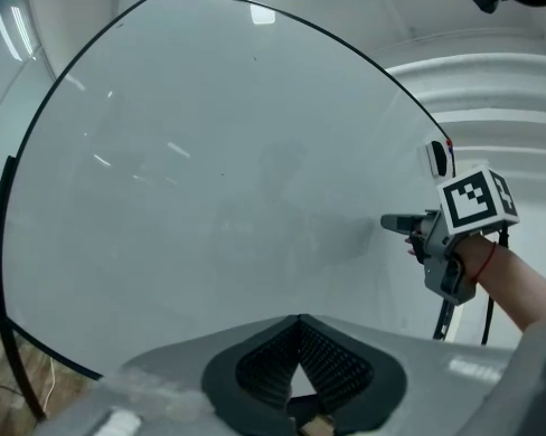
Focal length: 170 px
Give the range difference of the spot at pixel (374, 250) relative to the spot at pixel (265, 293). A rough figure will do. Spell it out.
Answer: Two inches
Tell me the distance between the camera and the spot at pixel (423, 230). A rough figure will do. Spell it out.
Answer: Seven inches
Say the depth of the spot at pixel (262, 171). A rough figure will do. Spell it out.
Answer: Ten inches
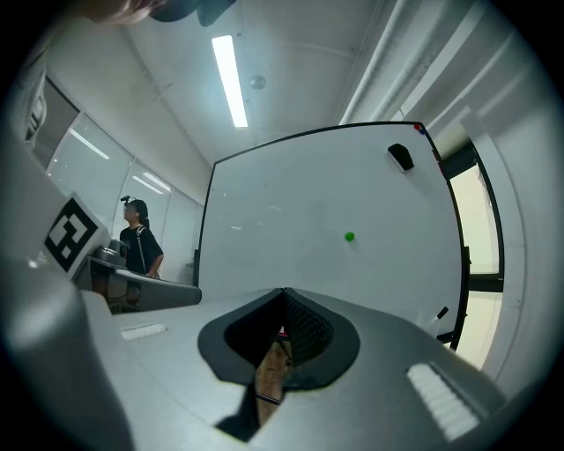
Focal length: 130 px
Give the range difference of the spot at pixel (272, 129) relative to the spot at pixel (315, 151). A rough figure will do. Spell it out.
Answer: Sixty-six inches
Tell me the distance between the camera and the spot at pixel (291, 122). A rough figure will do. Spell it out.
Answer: Seventy-nine inches
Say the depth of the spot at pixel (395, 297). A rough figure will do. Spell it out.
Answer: Thirteen inches
